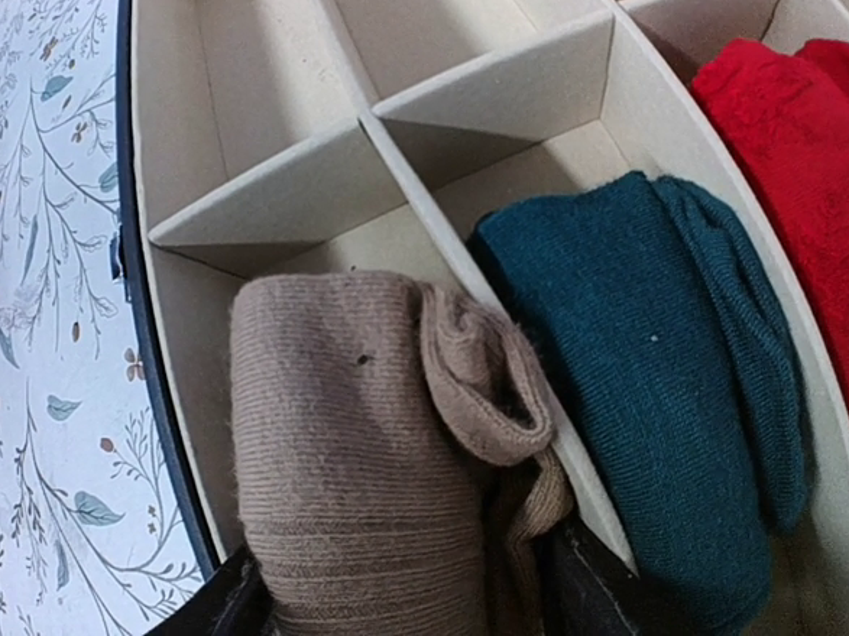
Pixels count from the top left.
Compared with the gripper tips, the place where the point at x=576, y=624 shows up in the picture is lower.
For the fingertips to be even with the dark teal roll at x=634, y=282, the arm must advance 8 mm.
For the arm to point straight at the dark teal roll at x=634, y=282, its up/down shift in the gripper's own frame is 55 mm up.
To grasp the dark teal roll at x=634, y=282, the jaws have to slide right.
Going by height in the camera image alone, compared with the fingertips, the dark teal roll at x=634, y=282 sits higher.
